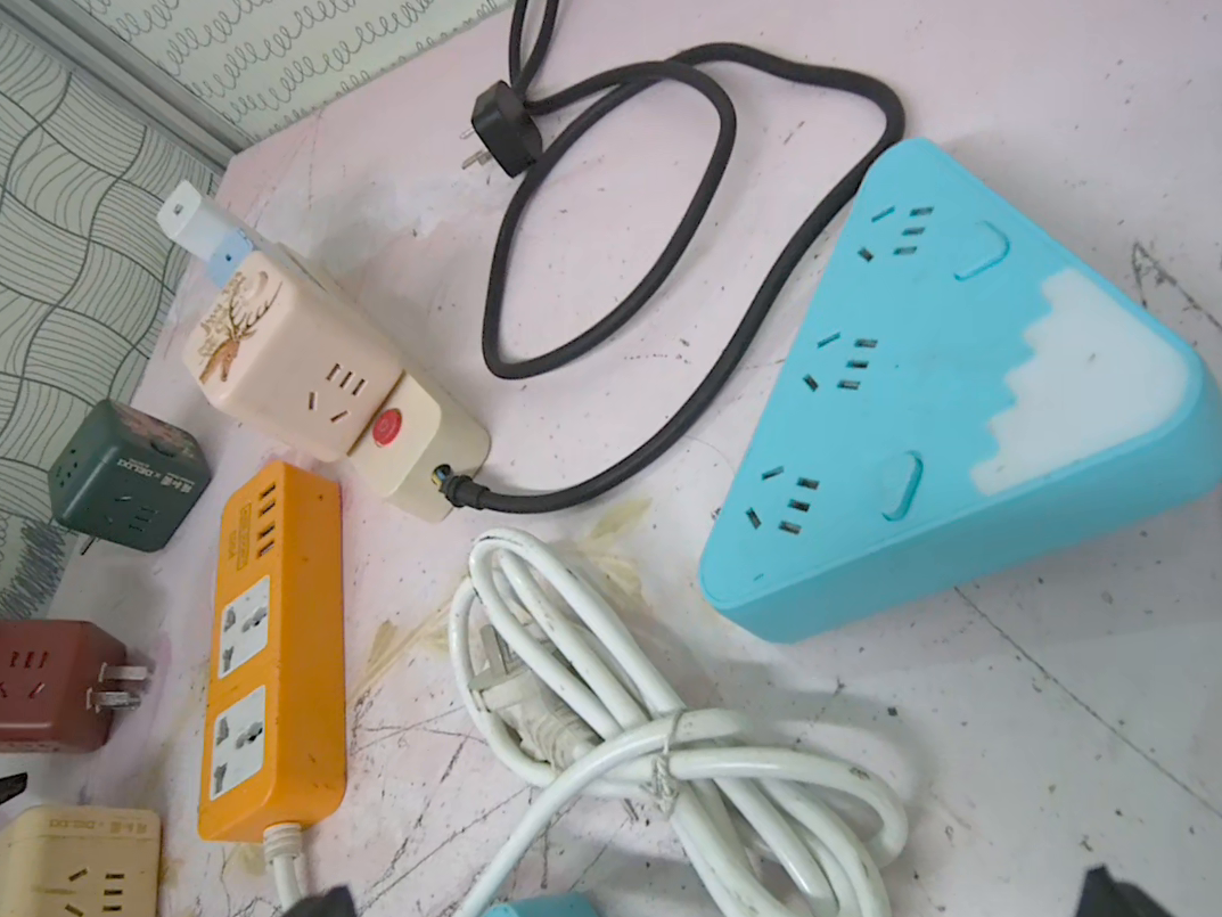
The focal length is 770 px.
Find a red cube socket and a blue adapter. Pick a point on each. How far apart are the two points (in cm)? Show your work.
Red cube socket: pixel (37, 684), depth ≈ 41.6 cm
Blue adapter: pixel (993, 412), depth ≈ 18.6 cm
Difference in the image plane ≈ 44.8 cm
Depth difference = 41.6 - 18.6 = 23.0 cm
Distance = √(difference in the image plane² + depth difference²) = √(44.8² + 23.0²) = 50.4 cm
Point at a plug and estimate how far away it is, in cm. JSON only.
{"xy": [507, 128], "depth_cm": 38.5}
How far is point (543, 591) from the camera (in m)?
0.250
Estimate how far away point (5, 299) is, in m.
0.562
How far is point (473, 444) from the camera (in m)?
0.340
